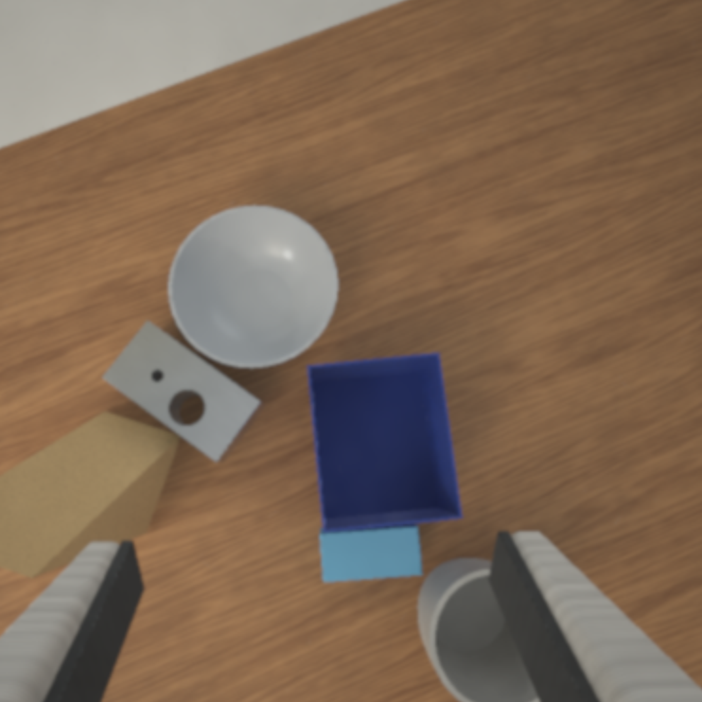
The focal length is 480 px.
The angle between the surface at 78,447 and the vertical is 28 degrees.
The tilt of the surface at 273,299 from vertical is 90 degrees.
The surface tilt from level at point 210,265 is 45 degrees.
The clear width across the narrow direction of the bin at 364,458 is 11.1 cm.
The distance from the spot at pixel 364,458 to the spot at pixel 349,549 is 9.1 cm.
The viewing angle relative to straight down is 14 degrees.
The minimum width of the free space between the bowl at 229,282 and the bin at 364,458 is 2.0 cm.
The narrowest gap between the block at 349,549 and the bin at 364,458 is 0.6 cm.
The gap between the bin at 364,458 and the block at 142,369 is 4.7 cm.
